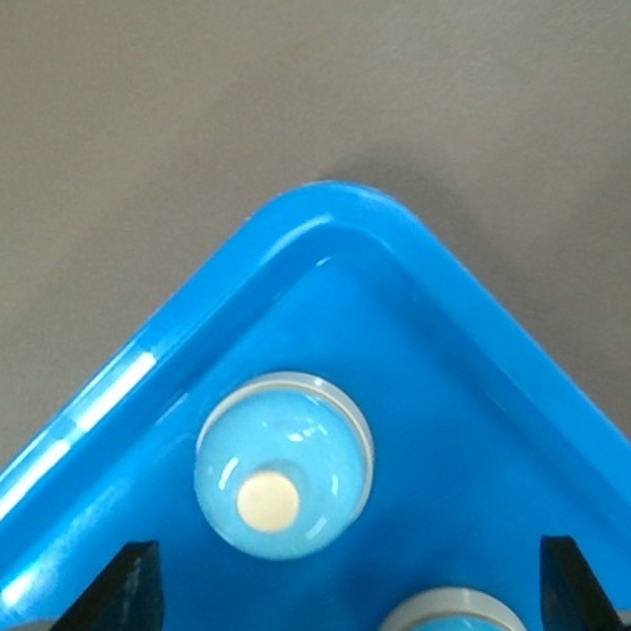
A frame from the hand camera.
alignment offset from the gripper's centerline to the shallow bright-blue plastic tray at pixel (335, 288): Left 0.010 m, then up 0.061 m.
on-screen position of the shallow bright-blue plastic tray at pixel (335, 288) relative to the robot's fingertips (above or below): Above.
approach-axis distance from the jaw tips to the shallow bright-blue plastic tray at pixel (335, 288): 0.079 m.
